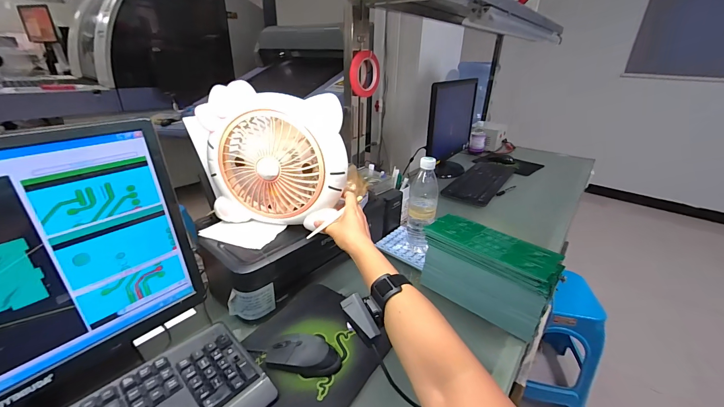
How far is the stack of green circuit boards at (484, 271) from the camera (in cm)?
59.8
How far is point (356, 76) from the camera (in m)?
0.825
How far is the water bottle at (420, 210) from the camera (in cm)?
69.9
